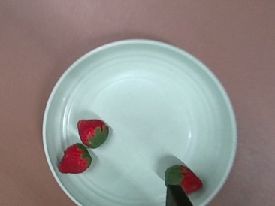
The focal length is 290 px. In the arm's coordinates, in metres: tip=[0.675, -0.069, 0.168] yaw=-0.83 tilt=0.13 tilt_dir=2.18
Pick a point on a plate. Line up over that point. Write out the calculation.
Plate: at (157, 95)
Going straight down, the gripper lands at: (107, 138)
Error right in the image ≈ 0.054 m
Error up in the image ≈ 0.046 m
Image right, in the arm's axes = (cos(yaw), sin(yaw)) = (cos(-0.83), sin(-0.83)) = (0.675, -0.738)
Image up, in the arm's axes = (-sin(yaw), cos(yaw)) = (0.738, 0.675)
Move = error right × image right + error up × image up = 0.054 × (0.675, -0.738) + 0.046 × (0.738, 0.675) = (0.070, -0.009) m
Goal = tip + move = (0.675, -0.069) + (0.070, -0.009) = (0.745, -0.078) m
Length of the move = √(0.070² + (-0.009)²) = 0.071 m
Lined up before moving (within 0.02 m)? 0.071 ≥ 0.02, so no
